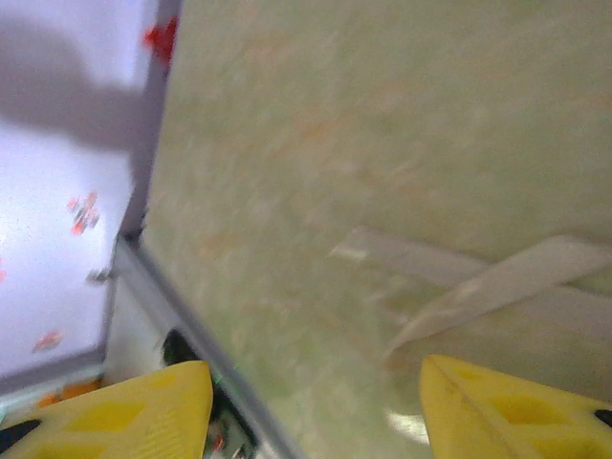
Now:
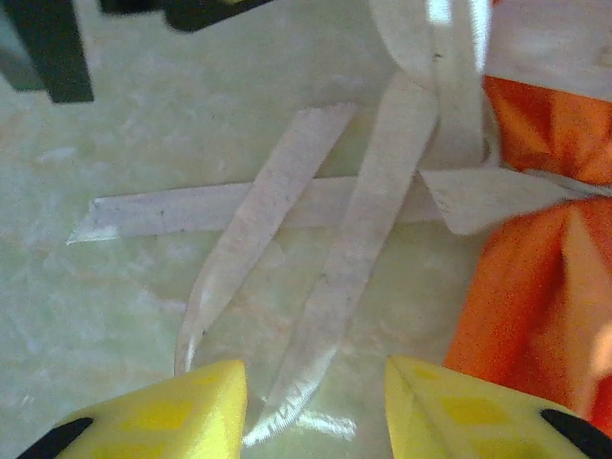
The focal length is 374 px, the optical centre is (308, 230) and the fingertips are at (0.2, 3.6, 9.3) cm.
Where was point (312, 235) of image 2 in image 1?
[525, 324]
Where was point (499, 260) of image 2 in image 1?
out of view
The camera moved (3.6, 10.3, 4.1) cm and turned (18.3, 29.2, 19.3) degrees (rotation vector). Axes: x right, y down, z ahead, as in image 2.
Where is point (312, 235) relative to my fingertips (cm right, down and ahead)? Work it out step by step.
Match in image 1: (525, 324)
Lens distortion: small
With the camera's turn undone = (525, 324) rotated by (-18.3, -29.2, -19.3) degrees = (362, 393)
Parallax in y = 393 - 235 = 158 px
Pixels from centre = 393 - 230 = 163 px
Depth = (focal length × move down - pixels from centre × move ahead) / parallax = (374 × 10.3 - 163 × 4.1) / 158 = (3852.2 - 668.3) / 158 = 3183.9 / 158 = 20.2 cm
Right of the camera = (x - centre x) × depth / focal length = (312 - 308) × 20.2 / 374 = 0.2 cm
Down from the camera = (y - centre y) × depth / focal length = (235 - 230) × 20.2 / 374 = 0.3 cm
Offset = (right, down, depth) - fingertips = (0.2, 0.3, 20.2) - (0.2, 3.6, 9.3) = (0.0, -3.3, 10.9) cm
Between the fingers? no
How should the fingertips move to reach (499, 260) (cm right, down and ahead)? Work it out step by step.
Match in image 1: out of view, so can't triangulate
Estimated depth ≈ 13.2 cm
Right of the camera = (x - centre x) × depth / focal length = (499 - 308) × 13.2 / 374 = 6.7 cm
Down from the camera = (y - centre y) × depth / focal length = (260 - 230) × 13.2 / 374 = 1.1 cm
Offset = (right, down, depth) - fingertips = (6.7, 1.1, 13.2) - (0.2, 3.6, 9.3) = (6.5, -2.5, 3.9) cm
Between the fingers? no
